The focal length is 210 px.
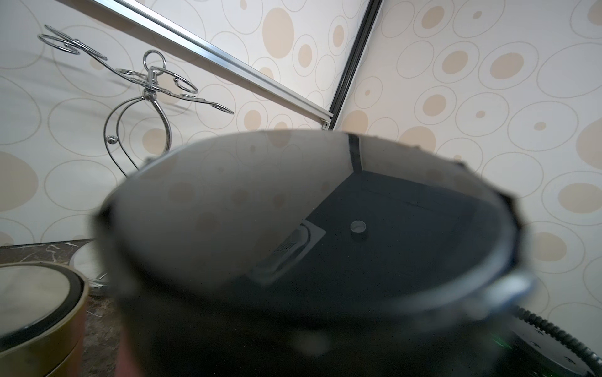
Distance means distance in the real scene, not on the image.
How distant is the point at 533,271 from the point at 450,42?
1.866 feet

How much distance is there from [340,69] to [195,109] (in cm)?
52.7

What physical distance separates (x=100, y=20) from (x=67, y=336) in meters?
0.462

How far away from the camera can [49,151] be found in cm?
37.4

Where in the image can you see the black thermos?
(325, 229)

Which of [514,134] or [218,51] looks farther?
[514,134]

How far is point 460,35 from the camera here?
0.561 meters

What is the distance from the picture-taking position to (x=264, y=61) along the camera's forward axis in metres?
0.562

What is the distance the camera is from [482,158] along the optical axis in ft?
1.725

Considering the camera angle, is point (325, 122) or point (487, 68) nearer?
point (487, 68)

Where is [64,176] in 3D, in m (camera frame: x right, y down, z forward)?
(-0.447, -0.022, 0.399)

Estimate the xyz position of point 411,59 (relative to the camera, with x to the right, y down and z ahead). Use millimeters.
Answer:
(348, -371, 644)

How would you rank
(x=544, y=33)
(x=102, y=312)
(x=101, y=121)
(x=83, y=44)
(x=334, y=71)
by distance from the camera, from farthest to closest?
1. (x=334, y=71)
2. (x=544, y=33)
3. (x=101, y=121)
4. (x=83, y=44)
5. (x=102, y=312)

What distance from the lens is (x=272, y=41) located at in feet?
1.823

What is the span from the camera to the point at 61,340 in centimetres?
11.0

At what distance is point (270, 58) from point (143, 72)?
30.2cm

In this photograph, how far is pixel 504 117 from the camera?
500 millimetres

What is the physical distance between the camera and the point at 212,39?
465 millimetres
